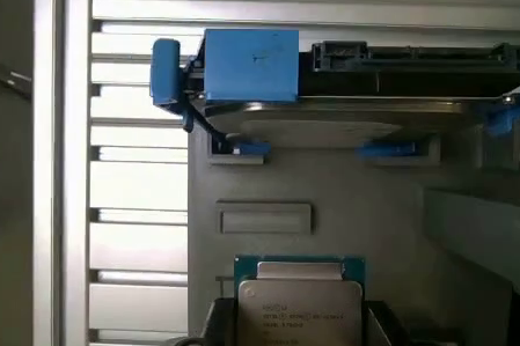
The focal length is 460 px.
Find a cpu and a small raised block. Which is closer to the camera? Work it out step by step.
Cpu: at (299, 333), depth ≈ 14.6 cm
Small raised block: at (265, 215), depth ≈ 27.0 cm
Compare the depths: 14.6 < 27.0
Answer: cpu
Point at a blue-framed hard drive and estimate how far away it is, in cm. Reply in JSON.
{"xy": [356, 76], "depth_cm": 12.9}
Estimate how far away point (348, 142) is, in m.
0.244
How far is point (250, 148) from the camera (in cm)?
26.8
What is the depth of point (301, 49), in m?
0.281
